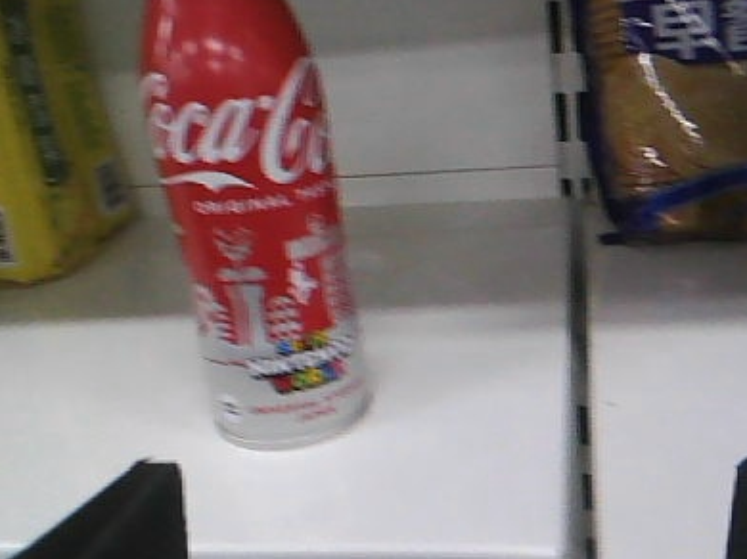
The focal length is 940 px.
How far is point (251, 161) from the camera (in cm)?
26.6
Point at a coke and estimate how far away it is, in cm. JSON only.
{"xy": [234, 102], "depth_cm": 25.9}
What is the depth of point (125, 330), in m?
0.411
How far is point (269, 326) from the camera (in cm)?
28.3
